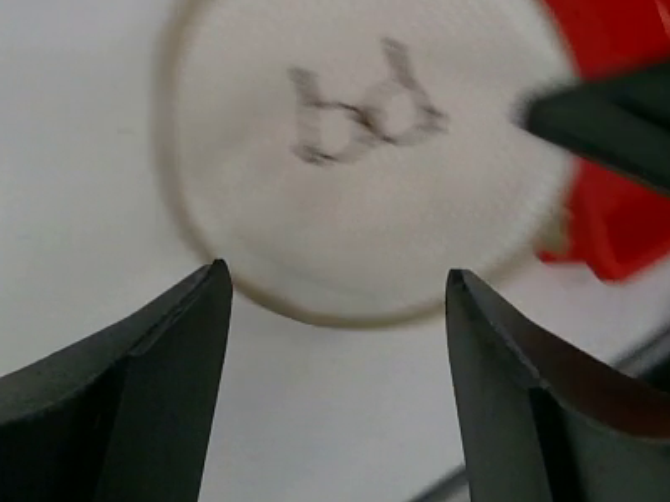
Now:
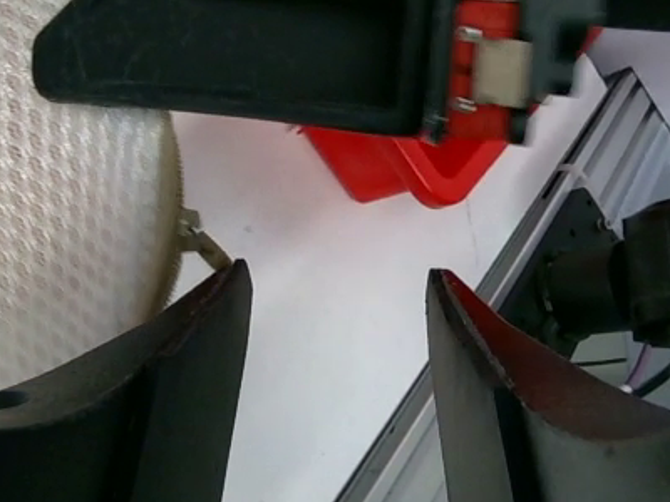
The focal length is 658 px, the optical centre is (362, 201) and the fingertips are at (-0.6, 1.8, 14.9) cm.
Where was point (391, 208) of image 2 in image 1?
[564, 276]
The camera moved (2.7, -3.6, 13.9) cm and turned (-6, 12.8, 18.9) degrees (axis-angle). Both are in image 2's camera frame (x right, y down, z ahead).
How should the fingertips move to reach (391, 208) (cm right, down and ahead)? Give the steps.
Same point in image 1: (564, 276)
Lens distortion: small
With the camera's turn undone = (564, 276) rotated by (6, -12.8, -18.9) degrees = (415, 163)
Shift in y = 163 - 208 = -45 px
Pixels from centre = 163 - 201 = -38 px
Depth = (focal length * move down - pixels from centre * move ahead) / shift = (658 * (-3.6) - (-38) * 13.9) / (-45) = (-2368.8 - (-528.2)) / (-45) = -1840.6 / (-45) = 40.9 cm
Right of the camera = (x - centre x) * depth / focal length = (391 - 362) * 40.9 / 658 = 1.8 cm
Down from the camera = (y - centre y) * depth / focal length = (208 - 201) * 40.9 / 658 = 0.4 cm
From the fingertips = (right, down, depth) - fingertips = (1.8, 0.4, 40.9) - (-0.6, 1.8, 14.9) = (2.4, -1.4, 26.0) cm
Between the fingers? no
